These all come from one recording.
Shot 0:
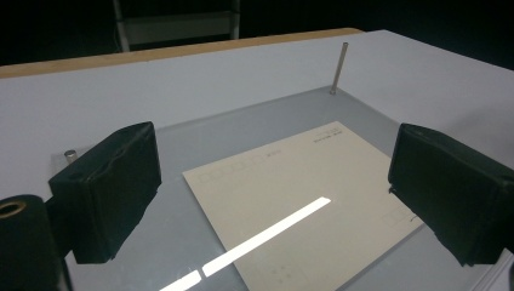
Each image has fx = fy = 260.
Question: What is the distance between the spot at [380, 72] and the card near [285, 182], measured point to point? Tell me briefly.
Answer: approx 13 in

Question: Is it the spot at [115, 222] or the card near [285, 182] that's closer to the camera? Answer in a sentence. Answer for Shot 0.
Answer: The spot at [115, 222] is the nearer one.

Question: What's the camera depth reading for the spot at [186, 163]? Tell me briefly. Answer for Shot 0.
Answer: 9 in.

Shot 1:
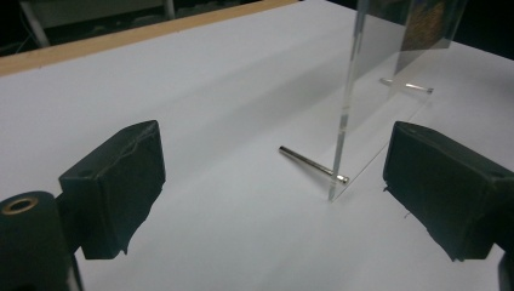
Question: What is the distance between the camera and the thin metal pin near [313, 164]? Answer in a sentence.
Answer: It's roughly 9 in from the lens.

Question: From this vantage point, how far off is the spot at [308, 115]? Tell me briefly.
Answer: 12 in, roughly.

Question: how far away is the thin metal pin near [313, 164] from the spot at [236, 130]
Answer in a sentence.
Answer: That's roughly 3 in.

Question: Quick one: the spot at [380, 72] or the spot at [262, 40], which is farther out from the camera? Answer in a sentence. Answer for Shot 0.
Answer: The spot at [262, 40] is the more distant one.

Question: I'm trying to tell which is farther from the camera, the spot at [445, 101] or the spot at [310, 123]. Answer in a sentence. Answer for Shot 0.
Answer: I think the spot at [445, 101].

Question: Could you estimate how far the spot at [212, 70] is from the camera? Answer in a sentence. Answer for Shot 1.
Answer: I'd estimate 14 in.

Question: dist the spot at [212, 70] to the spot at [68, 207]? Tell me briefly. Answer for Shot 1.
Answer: 12 in

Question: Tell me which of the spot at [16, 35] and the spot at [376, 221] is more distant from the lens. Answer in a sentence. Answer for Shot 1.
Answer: The spot at [16, 35] is further.

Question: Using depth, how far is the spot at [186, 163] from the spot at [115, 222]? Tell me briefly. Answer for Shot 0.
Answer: Straight line: 6 in.

